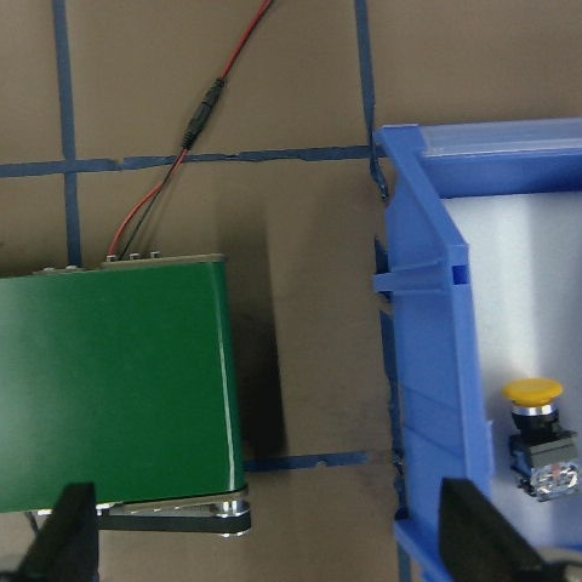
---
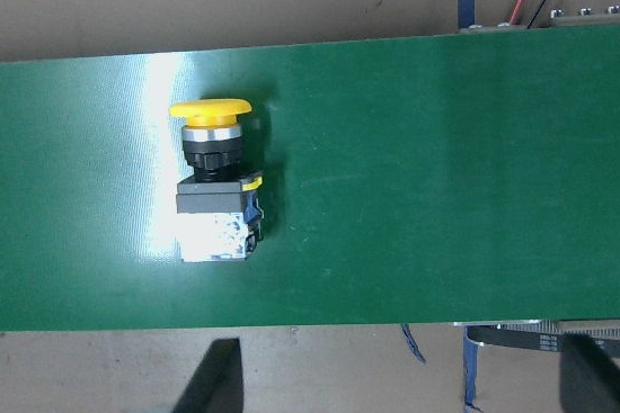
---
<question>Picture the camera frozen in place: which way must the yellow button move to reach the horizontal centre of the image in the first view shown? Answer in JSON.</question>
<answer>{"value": "left"}</answer>
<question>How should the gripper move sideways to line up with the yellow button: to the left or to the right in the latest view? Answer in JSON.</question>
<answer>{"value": "left"}</answer>
